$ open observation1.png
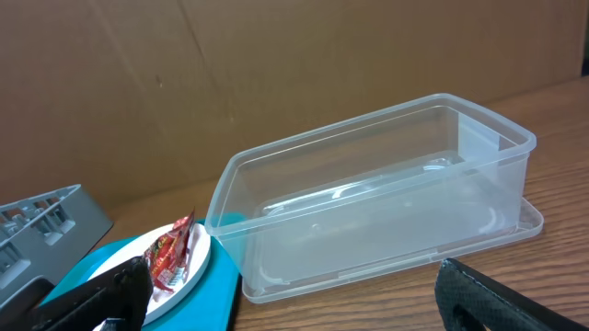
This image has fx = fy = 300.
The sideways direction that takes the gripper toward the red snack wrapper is left.
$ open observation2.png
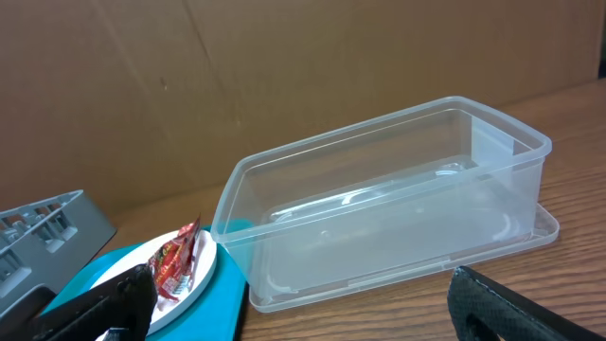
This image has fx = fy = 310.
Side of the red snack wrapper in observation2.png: left.
